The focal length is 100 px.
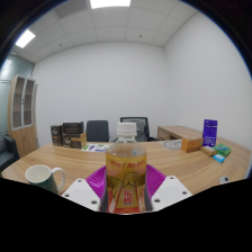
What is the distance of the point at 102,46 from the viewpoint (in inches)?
60.59

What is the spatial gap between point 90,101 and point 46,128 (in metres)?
1.24

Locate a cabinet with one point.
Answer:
(22, 107)

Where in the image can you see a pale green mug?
[42,177]

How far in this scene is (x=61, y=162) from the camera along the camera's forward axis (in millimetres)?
363

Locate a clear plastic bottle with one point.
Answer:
(126, 169)

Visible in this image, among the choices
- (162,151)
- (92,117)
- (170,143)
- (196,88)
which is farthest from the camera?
(92,117)

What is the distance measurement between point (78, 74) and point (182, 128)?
2.07 m

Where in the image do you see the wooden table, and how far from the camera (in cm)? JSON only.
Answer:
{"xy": [79, 162], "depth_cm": 39.4}

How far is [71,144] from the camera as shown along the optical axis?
56.2 cm

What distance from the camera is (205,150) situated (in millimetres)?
422

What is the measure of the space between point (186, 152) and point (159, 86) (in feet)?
5.24

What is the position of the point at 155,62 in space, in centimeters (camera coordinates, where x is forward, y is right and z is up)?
(168.1, 61.1, 131.9)

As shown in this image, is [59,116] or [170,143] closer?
[170,143]

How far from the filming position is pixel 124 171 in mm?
103

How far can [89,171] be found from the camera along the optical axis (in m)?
0.33

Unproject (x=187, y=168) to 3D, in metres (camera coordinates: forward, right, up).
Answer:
(0.329, 0.258, -0.182)

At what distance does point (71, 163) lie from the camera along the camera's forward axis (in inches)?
14.61

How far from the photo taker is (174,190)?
6.5 cm

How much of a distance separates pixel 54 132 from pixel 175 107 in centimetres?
184.0

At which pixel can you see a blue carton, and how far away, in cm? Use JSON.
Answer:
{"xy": [209, 132], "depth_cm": 47.7}

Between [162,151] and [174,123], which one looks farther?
[174,123]
